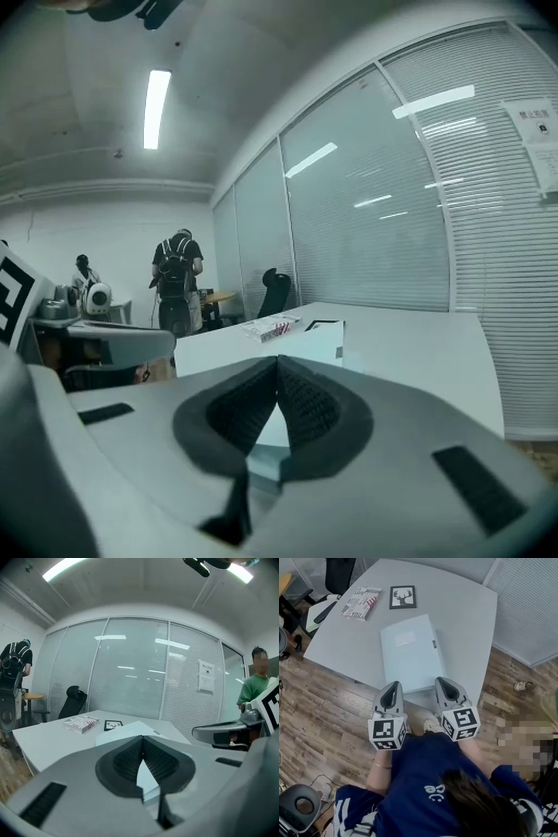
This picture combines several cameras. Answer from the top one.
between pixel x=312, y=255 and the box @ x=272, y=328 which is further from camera pixel x=312, y=255
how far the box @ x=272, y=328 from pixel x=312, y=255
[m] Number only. 0.736
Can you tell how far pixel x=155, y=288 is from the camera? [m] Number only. 2.494
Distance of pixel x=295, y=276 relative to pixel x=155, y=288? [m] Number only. 2.580
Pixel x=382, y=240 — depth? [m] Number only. 0.820
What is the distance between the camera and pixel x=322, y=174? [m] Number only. 1.047
